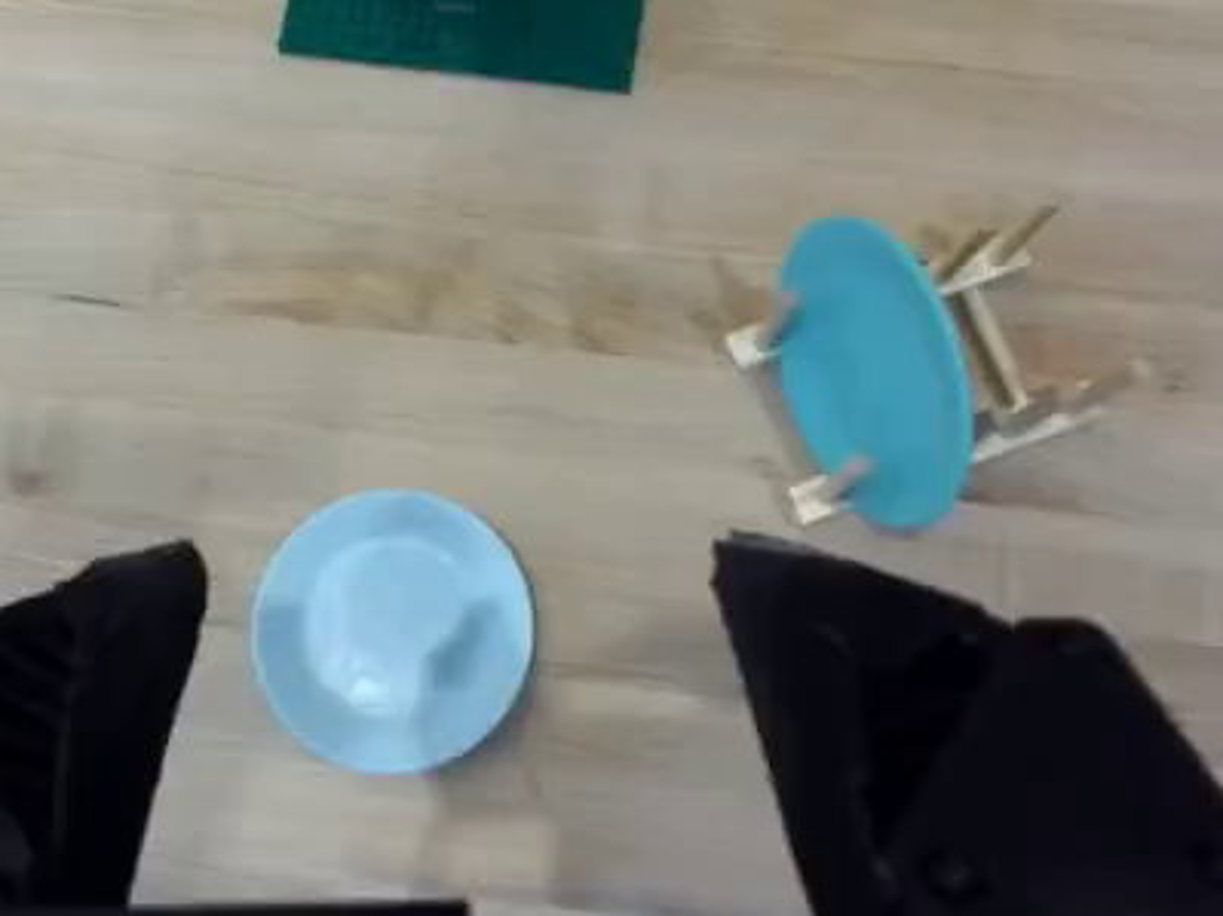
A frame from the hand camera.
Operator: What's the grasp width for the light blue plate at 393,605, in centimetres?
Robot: Something like 11.4 cm.
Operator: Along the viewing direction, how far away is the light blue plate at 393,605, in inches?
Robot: 18.0 in from the camera.
